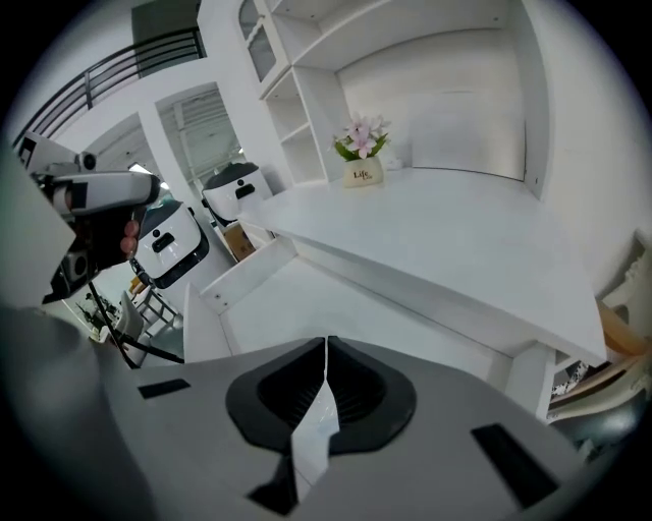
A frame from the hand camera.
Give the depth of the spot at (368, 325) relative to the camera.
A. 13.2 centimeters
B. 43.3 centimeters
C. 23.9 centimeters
C.
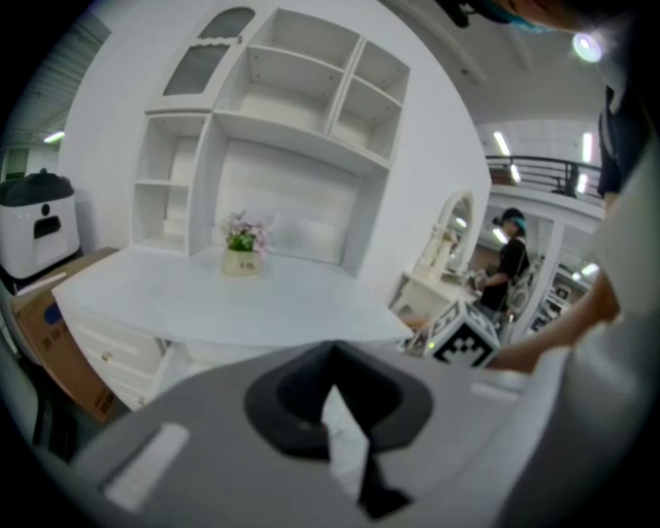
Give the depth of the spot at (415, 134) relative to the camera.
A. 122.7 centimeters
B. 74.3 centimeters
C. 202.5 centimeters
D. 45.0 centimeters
B.
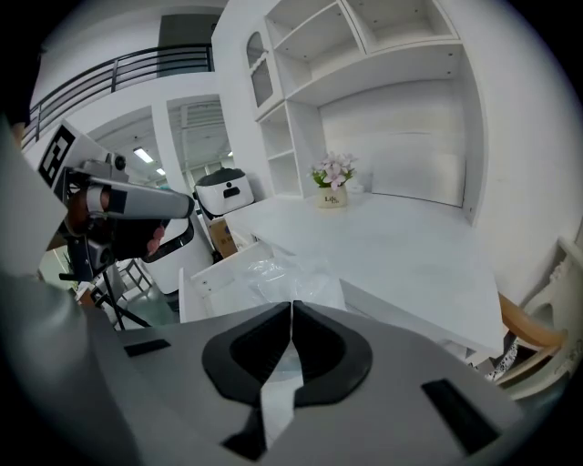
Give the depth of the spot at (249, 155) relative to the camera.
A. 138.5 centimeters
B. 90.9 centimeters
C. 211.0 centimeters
A.
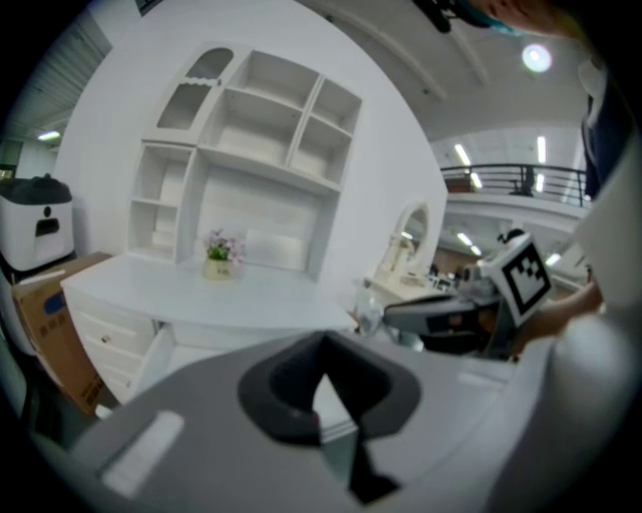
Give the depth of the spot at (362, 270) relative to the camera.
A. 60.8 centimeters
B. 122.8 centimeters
B.
